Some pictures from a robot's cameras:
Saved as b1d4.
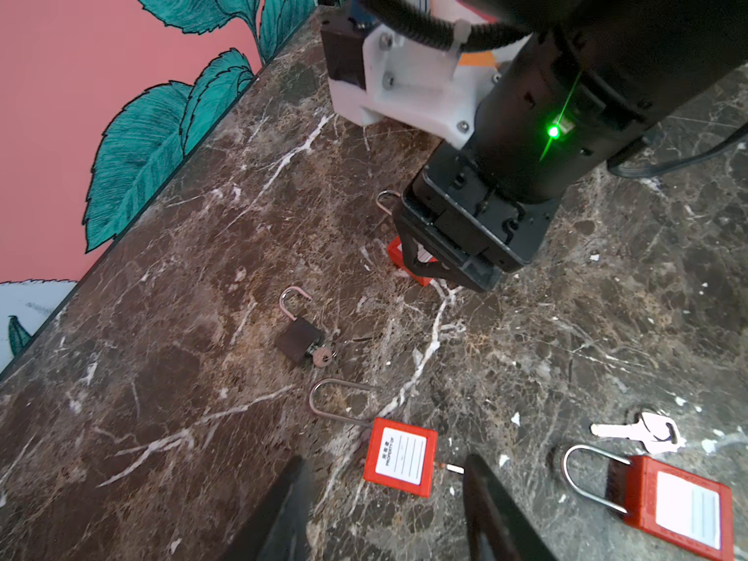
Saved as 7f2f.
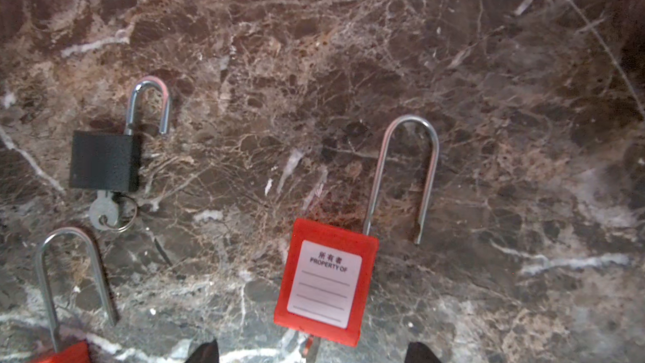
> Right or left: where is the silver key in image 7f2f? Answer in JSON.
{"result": "left"}
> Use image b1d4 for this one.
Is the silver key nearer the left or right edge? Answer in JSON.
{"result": "right"}
